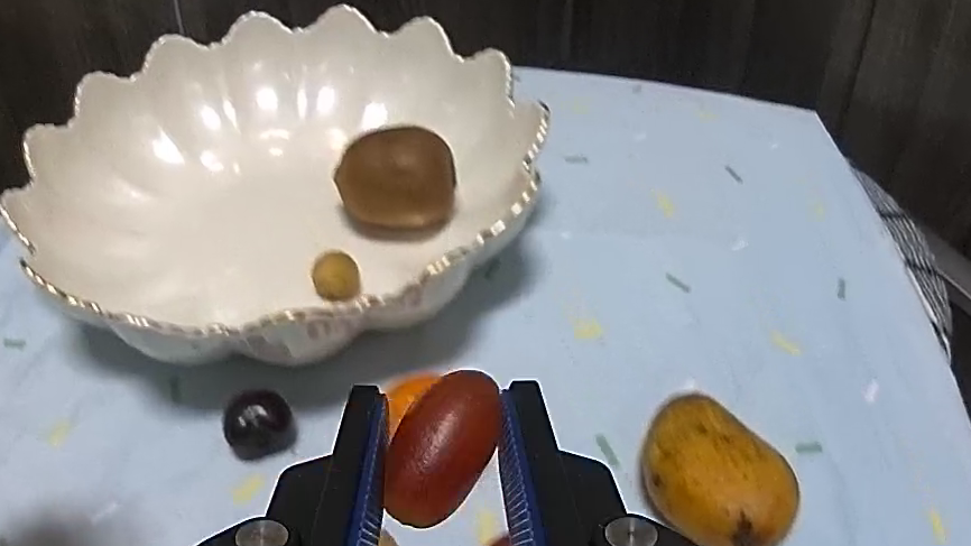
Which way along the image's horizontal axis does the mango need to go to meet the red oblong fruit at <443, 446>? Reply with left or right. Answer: left
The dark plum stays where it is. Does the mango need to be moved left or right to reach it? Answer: left
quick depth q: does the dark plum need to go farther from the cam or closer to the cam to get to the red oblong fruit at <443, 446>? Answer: closer
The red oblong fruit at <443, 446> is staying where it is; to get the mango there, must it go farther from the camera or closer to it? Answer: closer
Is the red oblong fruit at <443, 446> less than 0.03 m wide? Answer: Yes
